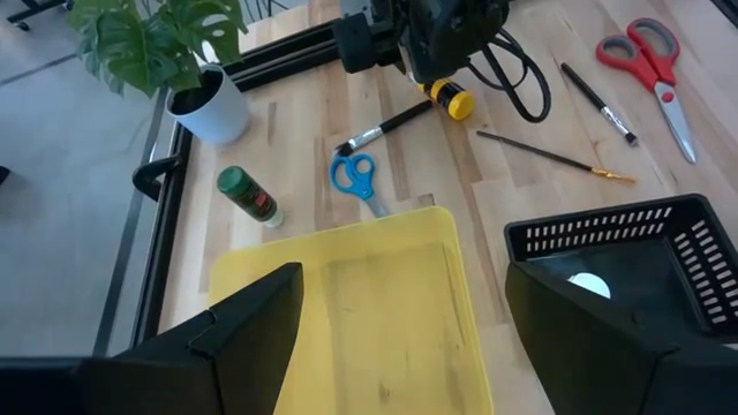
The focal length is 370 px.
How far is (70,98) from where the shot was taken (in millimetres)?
2698

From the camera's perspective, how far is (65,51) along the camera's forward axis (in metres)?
3.092

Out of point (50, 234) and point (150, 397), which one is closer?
point (150, 397)

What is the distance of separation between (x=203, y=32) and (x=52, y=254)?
222.2cm

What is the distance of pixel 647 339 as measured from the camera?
0.206ft

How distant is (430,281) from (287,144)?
11.41 inches

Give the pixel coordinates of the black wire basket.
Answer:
(629, 247)

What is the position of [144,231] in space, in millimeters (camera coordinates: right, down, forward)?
(-1140, 100, 1857)

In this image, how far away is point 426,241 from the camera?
1.298ft

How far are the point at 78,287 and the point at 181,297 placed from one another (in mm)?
1827

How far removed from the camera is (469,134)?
44.9 centimetres

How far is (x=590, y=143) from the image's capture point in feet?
1.302

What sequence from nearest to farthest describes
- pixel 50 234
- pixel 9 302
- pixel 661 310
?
pixel 661 310 → pixel 9 302 → pixel 50 234

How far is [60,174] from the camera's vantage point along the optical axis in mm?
2301

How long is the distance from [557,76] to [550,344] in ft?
1.477

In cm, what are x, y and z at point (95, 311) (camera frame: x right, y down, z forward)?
(-129.0, 46.9, 171.9)

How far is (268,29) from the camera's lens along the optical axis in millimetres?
681

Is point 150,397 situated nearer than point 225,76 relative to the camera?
Yes
